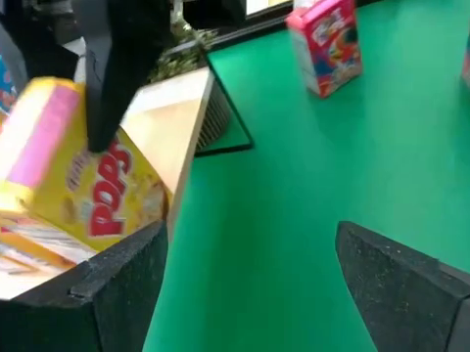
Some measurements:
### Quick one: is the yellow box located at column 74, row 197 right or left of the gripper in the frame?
Left.

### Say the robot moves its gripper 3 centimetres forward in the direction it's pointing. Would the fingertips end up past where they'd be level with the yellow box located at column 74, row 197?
No.

